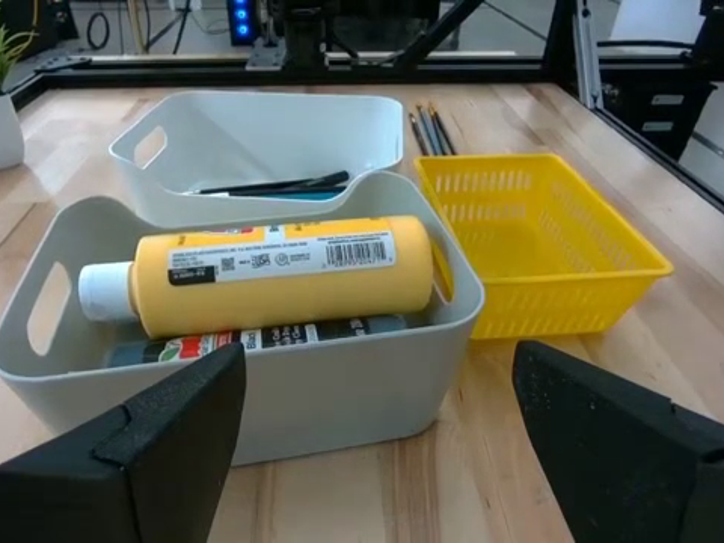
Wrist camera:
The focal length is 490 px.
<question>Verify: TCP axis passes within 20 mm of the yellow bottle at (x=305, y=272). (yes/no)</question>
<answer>No</answer>
